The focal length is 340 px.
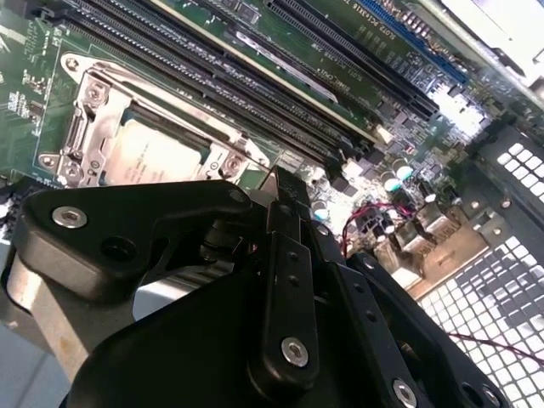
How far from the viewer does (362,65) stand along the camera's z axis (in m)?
0.144

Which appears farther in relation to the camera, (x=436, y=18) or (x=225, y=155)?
(x=225, y=155)

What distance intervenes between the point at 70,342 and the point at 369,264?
89 millimetres

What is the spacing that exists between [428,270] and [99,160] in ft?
0.624

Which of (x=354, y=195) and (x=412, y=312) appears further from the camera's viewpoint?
(x=354, y=195)

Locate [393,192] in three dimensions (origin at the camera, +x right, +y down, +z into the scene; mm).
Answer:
(70, -6, 190)

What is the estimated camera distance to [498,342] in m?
0.151

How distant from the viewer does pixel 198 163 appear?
168 mm

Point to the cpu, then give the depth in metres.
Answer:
[156, 157], 0.164 metres

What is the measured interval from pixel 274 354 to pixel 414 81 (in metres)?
0.140

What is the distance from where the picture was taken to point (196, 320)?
0.068m

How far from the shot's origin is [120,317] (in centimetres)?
6.8

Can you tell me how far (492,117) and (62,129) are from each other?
21.2 cm

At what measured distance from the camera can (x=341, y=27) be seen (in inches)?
5.45

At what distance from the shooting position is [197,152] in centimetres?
16.5

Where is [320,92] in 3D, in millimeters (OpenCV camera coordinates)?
(20, -46, 139)

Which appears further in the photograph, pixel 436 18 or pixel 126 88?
pixel 126 88

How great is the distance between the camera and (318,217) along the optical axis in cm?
18.9
